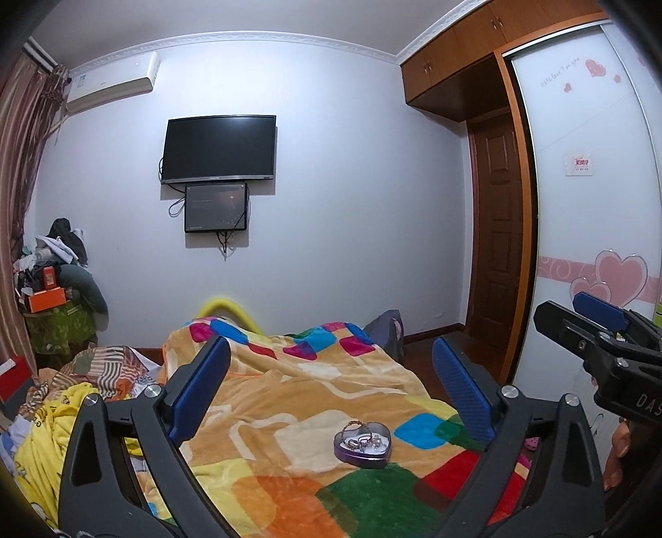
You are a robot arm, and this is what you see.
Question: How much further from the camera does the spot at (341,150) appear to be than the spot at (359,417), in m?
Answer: 1.20

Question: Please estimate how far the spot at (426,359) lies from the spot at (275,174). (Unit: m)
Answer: 1.74

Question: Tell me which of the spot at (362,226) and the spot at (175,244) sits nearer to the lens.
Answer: spot at (175,244)

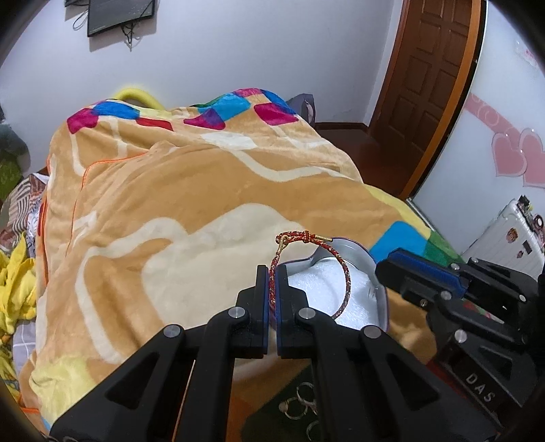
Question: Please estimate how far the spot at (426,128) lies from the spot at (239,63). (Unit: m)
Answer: 1.54

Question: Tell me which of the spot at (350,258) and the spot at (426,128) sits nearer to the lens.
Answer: spot at (350,258)

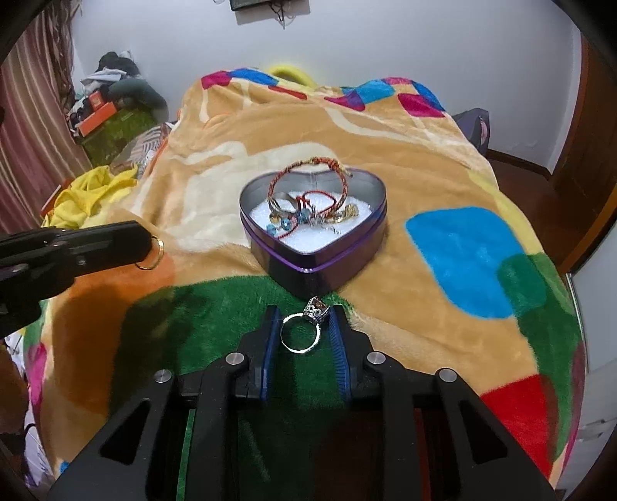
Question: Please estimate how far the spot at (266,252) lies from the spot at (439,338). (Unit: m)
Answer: 0.10

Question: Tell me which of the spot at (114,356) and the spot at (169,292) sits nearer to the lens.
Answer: spot at (114,356)

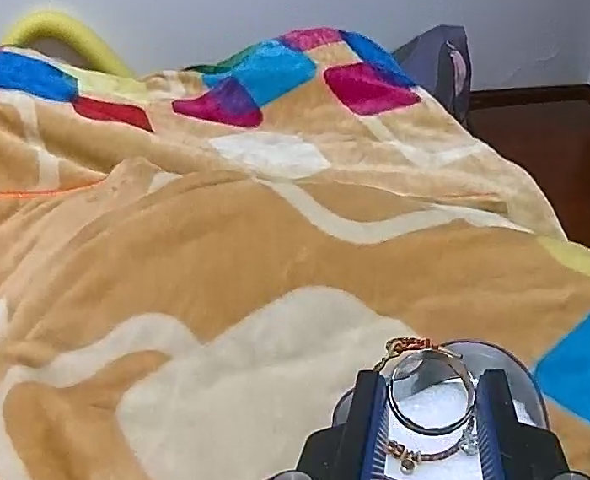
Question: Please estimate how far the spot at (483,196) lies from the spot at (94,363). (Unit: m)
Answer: 0.43

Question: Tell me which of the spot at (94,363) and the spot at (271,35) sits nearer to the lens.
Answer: spot at (94,363)

